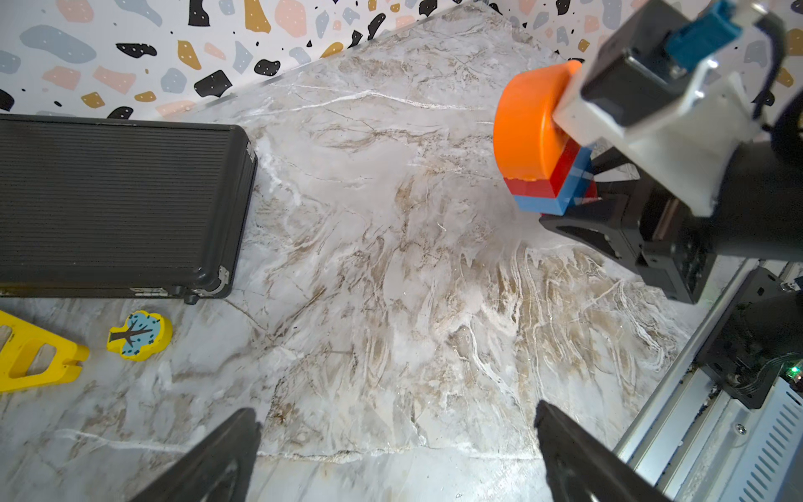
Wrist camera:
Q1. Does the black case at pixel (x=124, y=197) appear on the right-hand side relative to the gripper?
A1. No.

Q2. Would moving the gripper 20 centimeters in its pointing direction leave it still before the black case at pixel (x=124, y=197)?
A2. Yes.

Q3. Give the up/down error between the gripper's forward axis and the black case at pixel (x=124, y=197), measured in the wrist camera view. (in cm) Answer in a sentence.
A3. In the end effector frame, the vertical misalignment between the approach axis and the black case at pixel (x=124, y=197) is 0.5 centimeters up.

